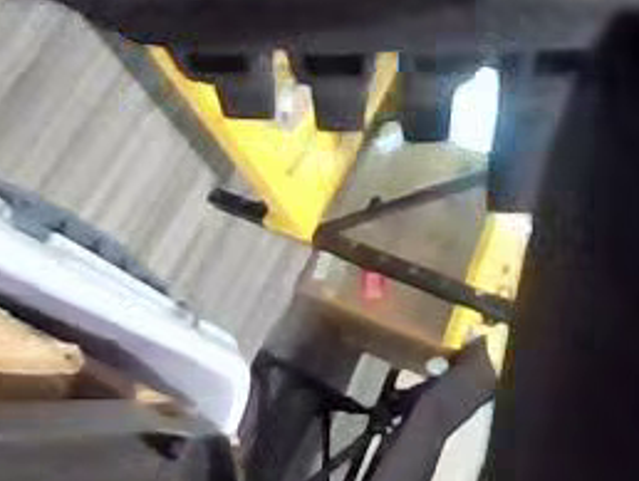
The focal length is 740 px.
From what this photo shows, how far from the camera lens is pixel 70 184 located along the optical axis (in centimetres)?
113.4

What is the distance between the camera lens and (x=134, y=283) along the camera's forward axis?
1.547 ft

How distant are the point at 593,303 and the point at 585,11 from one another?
0.02m

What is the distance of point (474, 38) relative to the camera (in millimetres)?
67

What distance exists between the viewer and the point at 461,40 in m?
0.07

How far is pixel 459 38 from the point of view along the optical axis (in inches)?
2.66

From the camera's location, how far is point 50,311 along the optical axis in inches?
15.37

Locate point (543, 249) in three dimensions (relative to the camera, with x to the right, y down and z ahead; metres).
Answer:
(0.018, 0.001, 0.059)

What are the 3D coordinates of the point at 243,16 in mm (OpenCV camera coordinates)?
(-7, -20, 64)

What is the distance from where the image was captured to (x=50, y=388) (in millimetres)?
380

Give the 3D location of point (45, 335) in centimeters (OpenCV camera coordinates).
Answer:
(-13.2, 4.6, 38.0)

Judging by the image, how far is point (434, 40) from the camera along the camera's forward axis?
70 millimetres

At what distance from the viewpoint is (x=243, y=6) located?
6.1 cm
